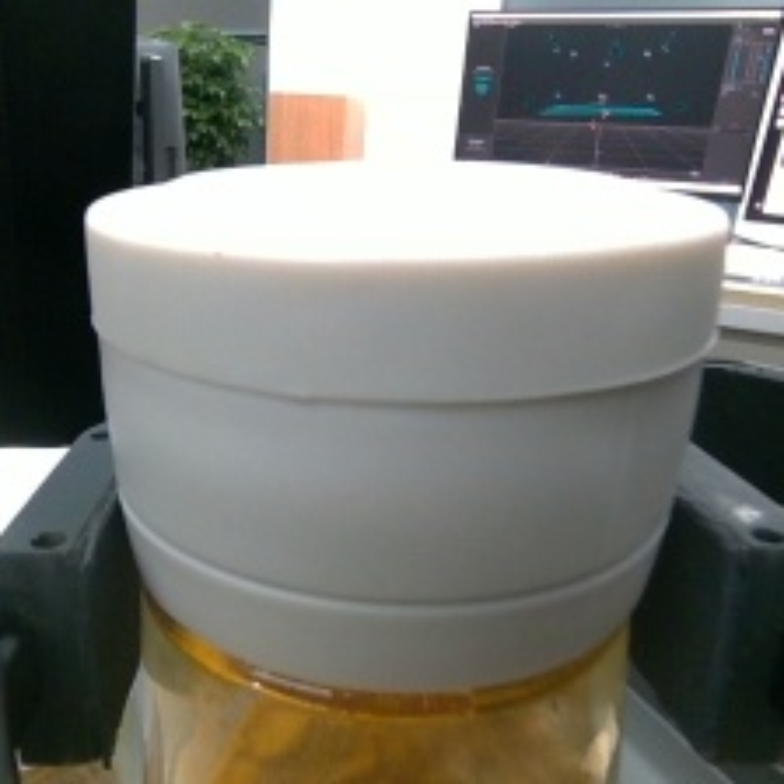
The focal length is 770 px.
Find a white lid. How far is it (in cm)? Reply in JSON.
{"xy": [274, 253], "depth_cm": 5.6}
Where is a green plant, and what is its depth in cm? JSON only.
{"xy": [218, 96], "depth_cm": 384.4}
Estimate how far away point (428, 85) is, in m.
3.551
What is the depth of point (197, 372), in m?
0.062
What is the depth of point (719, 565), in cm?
7.5
